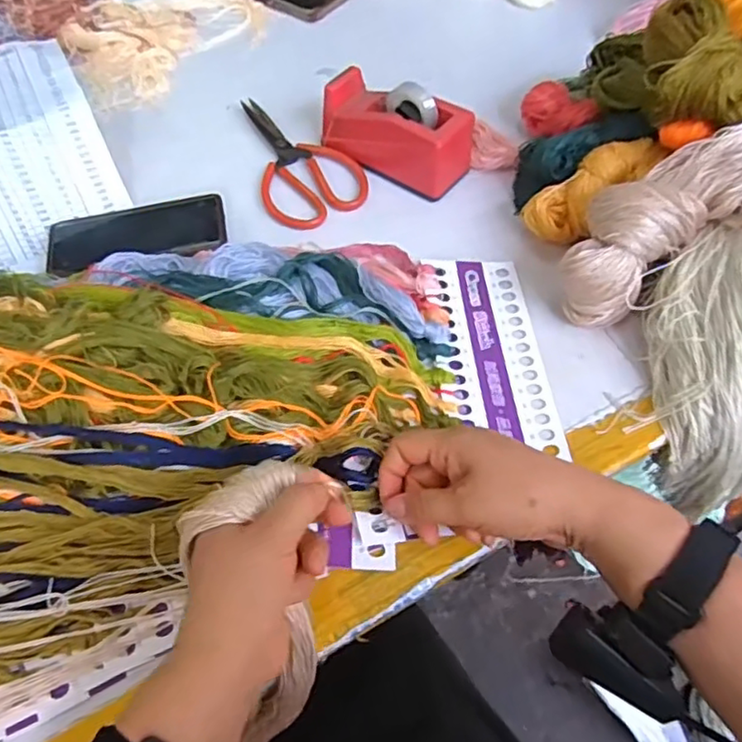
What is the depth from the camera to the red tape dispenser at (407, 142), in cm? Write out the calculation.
Edges: (322, 107), (470, 163)
Actual size across the line of sight ≈ 15.3 cm
Apparent size = √((470 - 322)² + (163 - 107)²) = 158 px
Focal length ≈ 630 px
Distance = focal length × actual size / apparent size = 630 × 15.3 / 158 = 61.0 cm
